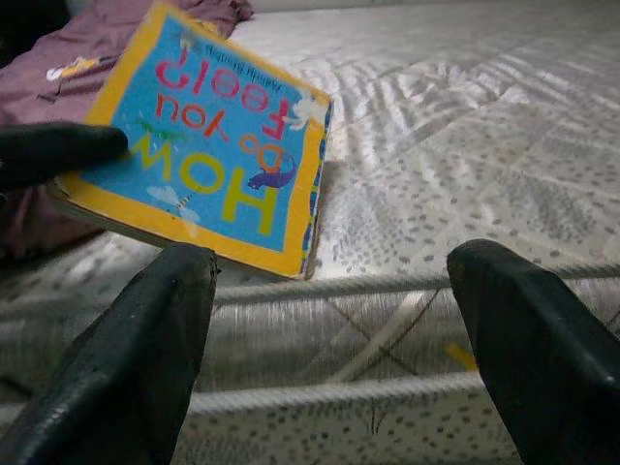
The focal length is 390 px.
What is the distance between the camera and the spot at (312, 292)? 0.251 m
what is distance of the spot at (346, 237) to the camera 0.295 m
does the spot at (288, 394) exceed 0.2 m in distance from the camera Yes
